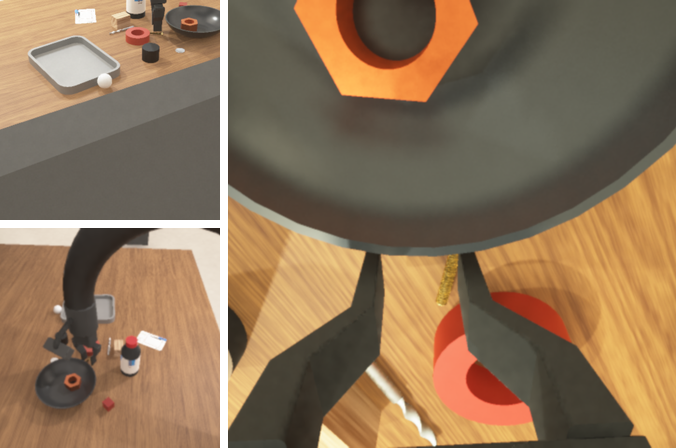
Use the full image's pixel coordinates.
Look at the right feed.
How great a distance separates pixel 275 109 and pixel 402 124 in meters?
0.04

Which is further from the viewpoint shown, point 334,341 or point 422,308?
point 422,308

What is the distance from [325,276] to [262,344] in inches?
2.03

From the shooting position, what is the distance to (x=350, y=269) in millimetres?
159

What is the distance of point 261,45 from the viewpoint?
11.1 cm

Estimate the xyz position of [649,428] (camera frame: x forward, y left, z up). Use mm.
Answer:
(207, -98, -102)

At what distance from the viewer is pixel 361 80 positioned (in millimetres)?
102

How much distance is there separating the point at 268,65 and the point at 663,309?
6.78 inches

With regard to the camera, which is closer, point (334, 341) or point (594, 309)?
point (334, 341)

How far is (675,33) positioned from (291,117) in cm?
10.4

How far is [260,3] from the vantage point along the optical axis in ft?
0.35

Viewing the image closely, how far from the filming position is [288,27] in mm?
113

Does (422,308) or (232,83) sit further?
(422,308)

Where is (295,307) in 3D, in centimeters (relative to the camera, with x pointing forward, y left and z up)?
(16.8, 6.8, -3.6)

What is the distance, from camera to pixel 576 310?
6.71 inches

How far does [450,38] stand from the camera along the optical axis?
98mm

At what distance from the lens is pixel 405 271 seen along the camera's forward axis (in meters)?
0.16
